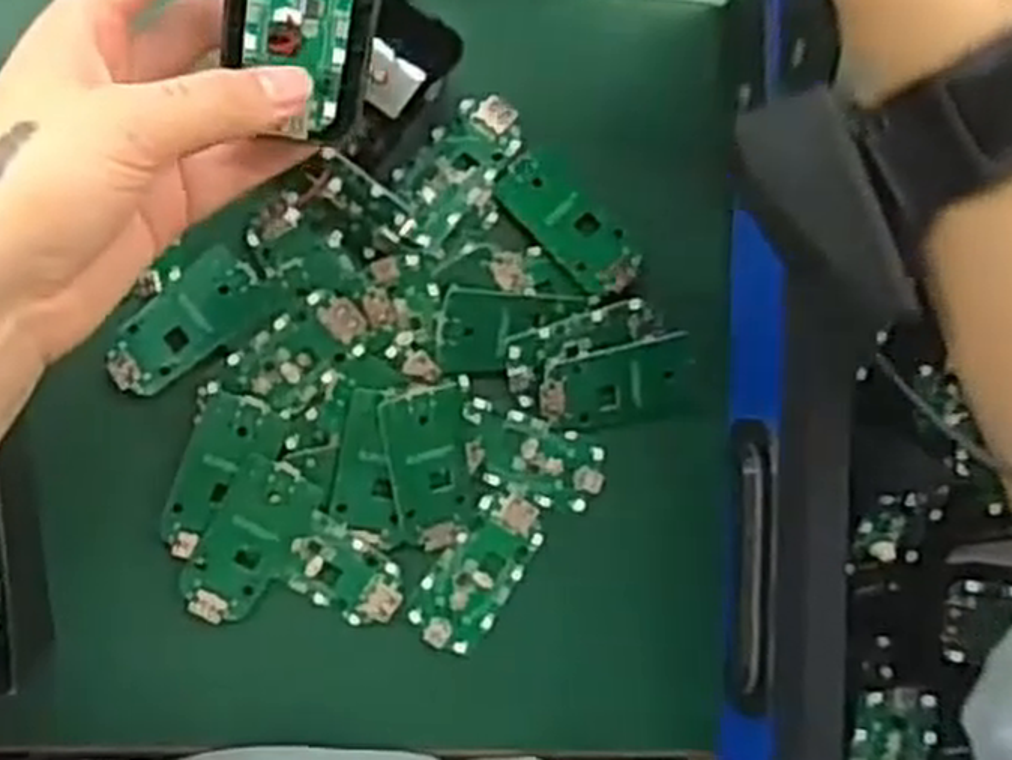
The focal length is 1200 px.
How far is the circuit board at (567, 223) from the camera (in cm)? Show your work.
Opposite edges: (509, 164), (629, 285)
True size ≈ 6.6 cm
Size in pixels = √((629 - 509)² + (285 - 164)²) = 170 px
Distance = focal length · true size / size in pixels = 1200 · 6.6 / 170 = 46.6 cm
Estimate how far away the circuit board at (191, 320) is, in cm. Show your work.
Opposite edges: (119, 389), (253, 269)
True size ≈ 6.7 cm
Size in pixels = √((253 - 119)² + (389 - 269)²) = 180 px
Distance = focal length · true size / size in pixels = 1200 · 6.7 / 180 = 44.7 cm
